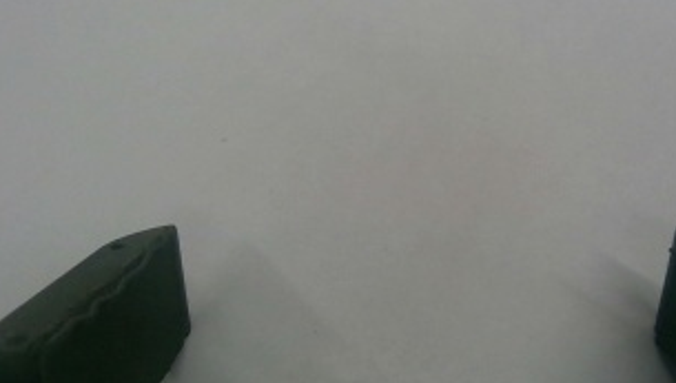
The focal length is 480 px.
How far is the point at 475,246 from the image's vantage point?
10.1cm

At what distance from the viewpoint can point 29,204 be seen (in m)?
0.114

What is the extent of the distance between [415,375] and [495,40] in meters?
0.090

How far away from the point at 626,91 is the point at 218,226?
105mm

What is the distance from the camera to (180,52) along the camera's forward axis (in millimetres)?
134

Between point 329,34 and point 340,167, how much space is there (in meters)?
0.043

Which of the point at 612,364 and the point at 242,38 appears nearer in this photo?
the point at 612,364

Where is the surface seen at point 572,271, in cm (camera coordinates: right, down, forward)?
(5.0, 1.7, 9.7)

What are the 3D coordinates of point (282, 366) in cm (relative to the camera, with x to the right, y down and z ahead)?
(-1.1, 3.4, 9.3)

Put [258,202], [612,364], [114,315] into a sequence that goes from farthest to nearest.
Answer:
1. [258,202]
2. [612,364]
3. [114,315]

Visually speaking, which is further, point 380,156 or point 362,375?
point 380,156

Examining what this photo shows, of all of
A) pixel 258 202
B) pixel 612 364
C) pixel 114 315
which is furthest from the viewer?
pixel 258 202

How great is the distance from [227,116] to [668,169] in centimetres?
10.6

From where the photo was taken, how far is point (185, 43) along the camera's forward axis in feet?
0.446

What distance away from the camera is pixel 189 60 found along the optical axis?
0.434 feet

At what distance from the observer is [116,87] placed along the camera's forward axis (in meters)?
0.129

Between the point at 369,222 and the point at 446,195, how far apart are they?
0.019 m

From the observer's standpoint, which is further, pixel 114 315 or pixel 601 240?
pixel 601 240

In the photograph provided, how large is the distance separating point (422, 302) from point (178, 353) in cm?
4.9

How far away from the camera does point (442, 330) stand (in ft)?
0.308

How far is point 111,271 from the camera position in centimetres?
6.9

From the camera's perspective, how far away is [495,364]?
0.090 metres

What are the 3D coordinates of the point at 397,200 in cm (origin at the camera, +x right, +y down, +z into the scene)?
(1.4, 0.2, 10.8)
